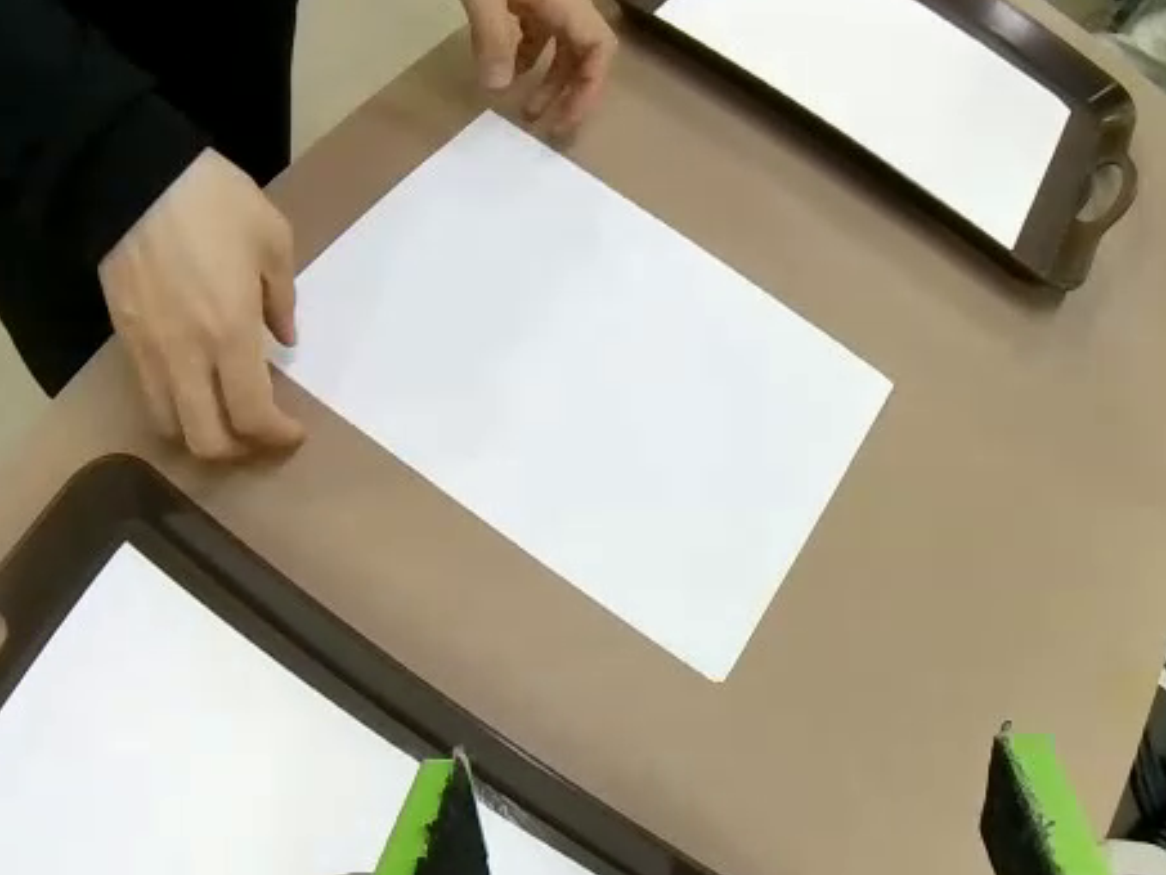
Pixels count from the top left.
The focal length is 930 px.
The brown tray near column 1087, row 189 has a depth from the camera of 0.658 meters.
Judging from the image, the white sheet near column 510, row 325 is about 0.299 meters long.
In this image, the depth of the white sheet near column 510, row 325 is roughly 0.483 meters.
